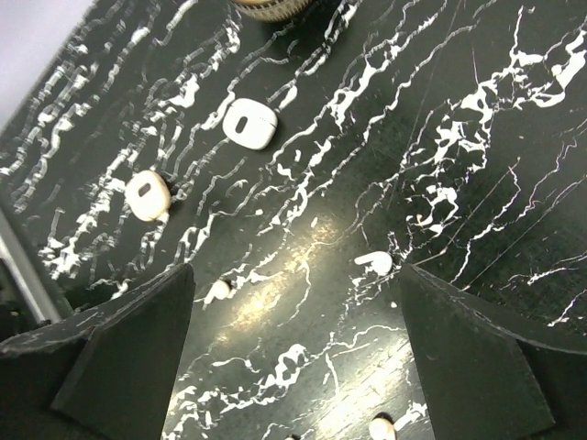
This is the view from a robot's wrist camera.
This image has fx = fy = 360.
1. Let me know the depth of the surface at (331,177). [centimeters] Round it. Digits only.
34
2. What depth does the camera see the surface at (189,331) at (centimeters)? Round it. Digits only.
37
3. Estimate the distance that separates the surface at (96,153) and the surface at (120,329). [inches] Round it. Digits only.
17
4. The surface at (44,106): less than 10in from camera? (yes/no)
No
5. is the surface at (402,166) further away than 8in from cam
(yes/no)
Yes
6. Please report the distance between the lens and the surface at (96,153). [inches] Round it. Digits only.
18
